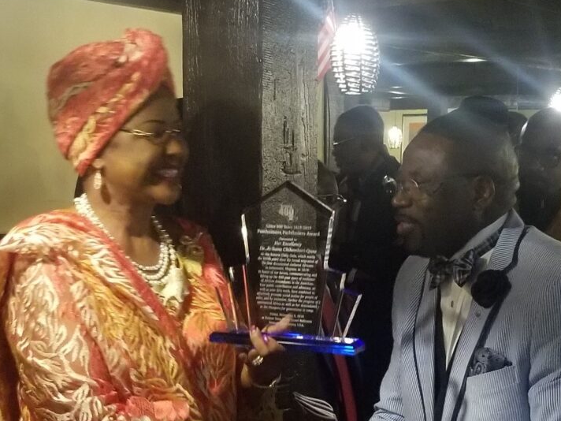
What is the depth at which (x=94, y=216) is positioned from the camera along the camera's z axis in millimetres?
1493

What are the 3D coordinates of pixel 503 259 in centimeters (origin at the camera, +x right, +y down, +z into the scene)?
(40, 9, 150)

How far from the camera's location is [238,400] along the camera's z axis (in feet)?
5.32

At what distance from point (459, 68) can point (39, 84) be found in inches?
260

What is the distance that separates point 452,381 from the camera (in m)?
1.49

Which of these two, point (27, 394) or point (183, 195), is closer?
point (27, 394)

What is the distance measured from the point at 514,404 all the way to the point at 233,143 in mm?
774

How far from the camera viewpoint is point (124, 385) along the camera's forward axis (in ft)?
4.43

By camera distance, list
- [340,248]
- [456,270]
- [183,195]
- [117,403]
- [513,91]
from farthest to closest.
1. [513,91]
2. [340,248]
3. [183,195]
4. [456,270]
5. [117,403]

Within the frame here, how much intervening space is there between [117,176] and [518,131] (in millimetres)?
2096

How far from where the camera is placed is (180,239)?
1612 millimetres

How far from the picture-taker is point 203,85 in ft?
5.92

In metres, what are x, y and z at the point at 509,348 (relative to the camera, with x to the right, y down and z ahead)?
(0.40, 0.24, 1.43)

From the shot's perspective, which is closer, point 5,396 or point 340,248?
point 5,396

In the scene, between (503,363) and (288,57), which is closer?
(503,363)

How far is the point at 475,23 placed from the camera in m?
6.17

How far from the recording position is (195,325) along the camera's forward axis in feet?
4.86

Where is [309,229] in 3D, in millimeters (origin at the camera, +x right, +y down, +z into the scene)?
(49, 33, 1409)

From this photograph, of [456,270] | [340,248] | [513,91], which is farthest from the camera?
[513,91]

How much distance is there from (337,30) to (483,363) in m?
3.64

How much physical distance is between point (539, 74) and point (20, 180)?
729 centimetres

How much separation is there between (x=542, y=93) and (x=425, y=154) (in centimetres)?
880

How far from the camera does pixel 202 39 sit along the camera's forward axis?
181 centimetres
